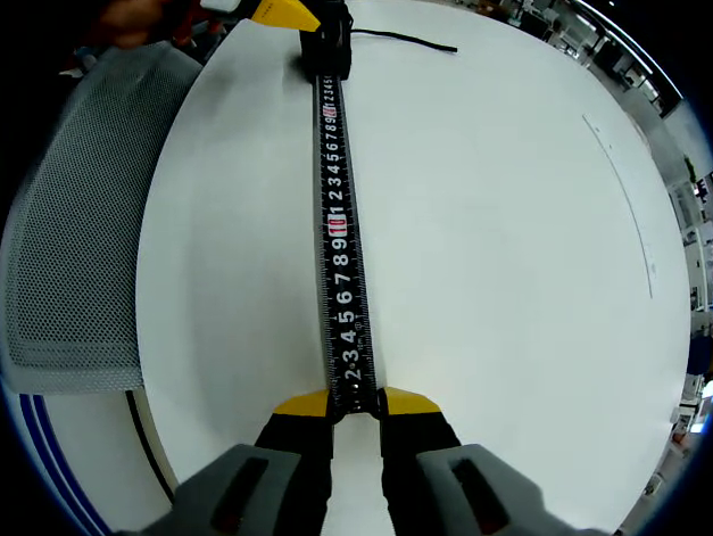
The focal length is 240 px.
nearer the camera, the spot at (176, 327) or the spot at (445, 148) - the spot at (176, 327)
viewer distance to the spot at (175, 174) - 6 inches
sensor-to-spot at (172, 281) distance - 5 inches
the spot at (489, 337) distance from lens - 5 inches
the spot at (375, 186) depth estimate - 6 inches
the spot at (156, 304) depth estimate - 5 inches
